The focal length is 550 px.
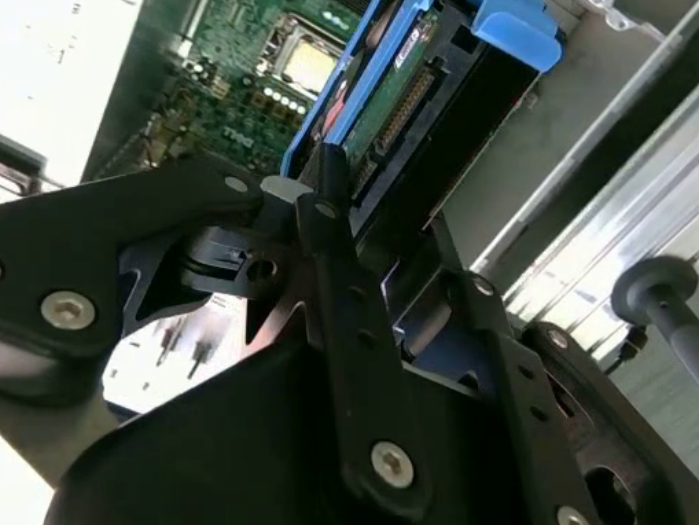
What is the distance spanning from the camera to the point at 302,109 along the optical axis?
16.80 inches

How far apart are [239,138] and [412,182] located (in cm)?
33.9

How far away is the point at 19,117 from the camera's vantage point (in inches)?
11.62

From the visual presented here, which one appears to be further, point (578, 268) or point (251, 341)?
point (578, 268)

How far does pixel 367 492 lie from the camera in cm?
6.2

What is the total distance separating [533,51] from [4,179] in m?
0.304

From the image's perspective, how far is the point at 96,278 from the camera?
0.074 m

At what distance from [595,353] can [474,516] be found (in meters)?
0.586

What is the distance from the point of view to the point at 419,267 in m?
0.140

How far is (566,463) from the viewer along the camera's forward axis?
8.1 centimetres

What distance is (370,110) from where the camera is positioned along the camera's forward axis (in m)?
0.150

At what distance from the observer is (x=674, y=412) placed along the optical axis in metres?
1.952

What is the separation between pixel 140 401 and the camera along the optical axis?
66.2cm

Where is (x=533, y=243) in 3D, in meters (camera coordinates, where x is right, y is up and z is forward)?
(0.107, 0.011, 0.319)

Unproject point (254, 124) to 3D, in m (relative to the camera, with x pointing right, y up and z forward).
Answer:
(-0.078, 0.114, 0.441)

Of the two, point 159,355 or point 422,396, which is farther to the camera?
point 159,355

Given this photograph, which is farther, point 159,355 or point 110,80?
point 159,355

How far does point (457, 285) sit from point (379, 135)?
0.045m

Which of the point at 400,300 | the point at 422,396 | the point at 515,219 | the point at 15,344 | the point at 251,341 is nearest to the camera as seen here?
the point at 15,344

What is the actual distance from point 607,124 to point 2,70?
32.4 centimetres

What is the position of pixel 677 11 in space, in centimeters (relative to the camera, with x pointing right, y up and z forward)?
(16.0, 12.2, 26.2)

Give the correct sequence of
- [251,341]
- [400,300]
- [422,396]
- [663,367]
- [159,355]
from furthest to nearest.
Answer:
1. [663,367]
2. [159,355]
3. [400,300]
4. [251,341]
5. [422,396]

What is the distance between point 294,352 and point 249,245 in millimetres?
31
